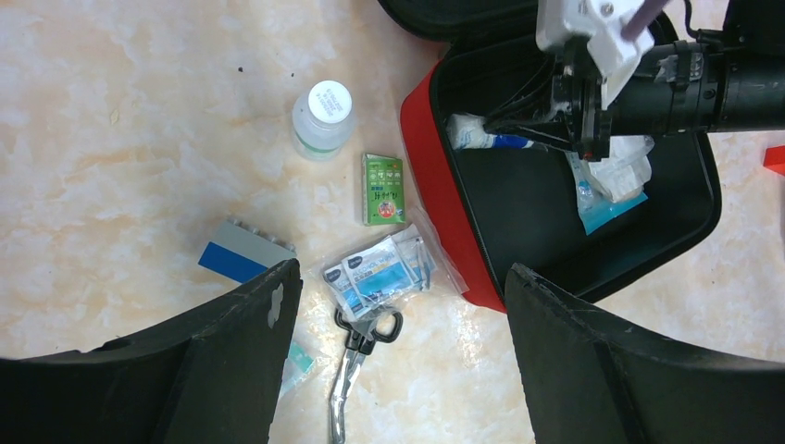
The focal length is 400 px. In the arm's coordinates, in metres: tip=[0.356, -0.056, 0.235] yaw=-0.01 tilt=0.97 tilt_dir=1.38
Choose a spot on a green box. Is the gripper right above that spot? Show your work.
Green box: at (382, 168)
Going straight down, the gripper lands at: (337, 262)
Offset right in the image ≈ 0.037 m
Offset up in the image ≈ 0.083 m
Image right, in the arm's axes = (cos(yaw), sin(yaw)) = (cos(-0.01), sin(-0.01)) = (1.000, -0.010)
Image up, in the arm's axes = (-sin(yaw), cos(yaw)) = (0.010, 1.000)
Move = offset right × image right + offset up × image up = 0.037 × (1.000, -0.010) + 0.083 × (0.010, 1.000) = (0.038, 0.083) m
Target = tip + move = (0.356, -0.056) + (0.038, 0.083) = (0.394, 0.027) m
Distance to move = √(0.038² + 0.083²) = 0.091 m
Lined up (within 0.02 m)? 0.091 ≥ 0.02, so no
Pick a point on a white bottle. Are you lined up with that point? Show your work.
White bottle: at (322, 113)
Going straight down, the gripper lands at: (337, 262)
Offset right in the image ≈ -0.022 m
Offset up in the image ≈ 0.099 m
Image right, in the arm's axes = (cos(yaw), sin(yaw)) = (cos(-0.01), sin(-0.01)) = (1.000, -0.010)
Image up, in the arm's axes = (-sin(yaw), cos(yaw)) = (0.010, 1.000)
Move = offset right × image right + offset up × image up = -0.022 × (1.000, -0.010) + 0.099 × (0.010, 1.000) = (-0.021, 0.099) m
Target = tip + move = (0.356, -0.056) + (-0.021, 0.099) = (0.335, 0.043) m
Distance to move = √((-0.021)² + 0.099²) = 0.101 m
Lined up (within 0.02 m)? 0.101 ≥ 0.02, so no
